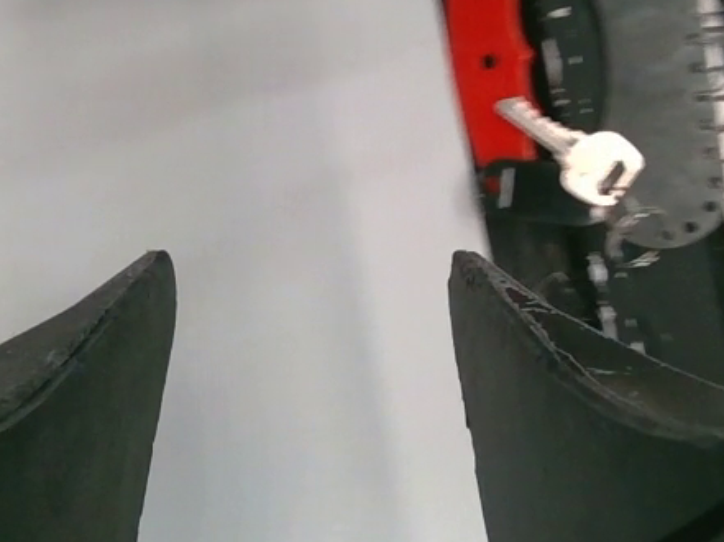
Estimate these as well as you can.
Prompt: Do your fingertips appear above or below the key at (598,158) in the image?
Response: In the image, the fingertips are below the key at (598,158).

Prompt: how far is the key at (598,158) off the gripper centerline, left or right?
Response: About 10.2 cm right, I think.

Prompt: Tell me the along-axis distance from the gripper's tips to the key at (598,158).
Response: 8.5 cm along the approach axis.

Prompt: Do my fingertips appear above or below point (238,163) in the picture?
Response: In the picture, the fingertips are below point (238,163).

